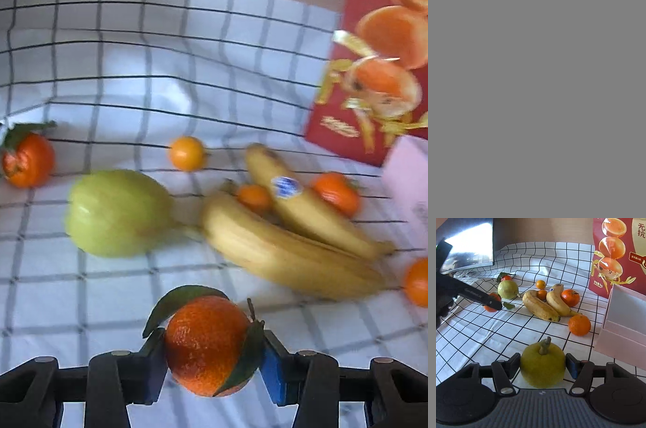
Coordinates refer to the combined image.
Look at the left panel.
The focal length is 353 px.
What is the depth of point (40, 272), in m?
0.22
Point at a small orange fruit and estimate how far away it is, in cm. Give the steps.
Pixel: (187, 153)
Endpoints: (179, 137), (196, 171)
Size in the image = sqrt((196 - 179)**2 + (171 - 137)**2) = 38 px
Real size ~ 3.4 cm
Depth = focal length * real size / size in the image = 353 * 3.4 / 38 = 31.6 cm
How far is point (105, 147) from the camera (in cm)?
31.0
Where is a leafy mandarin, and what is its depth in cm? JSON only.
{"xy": [204, 342], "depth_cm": 12.5}
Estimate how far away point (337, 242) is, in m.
0.26
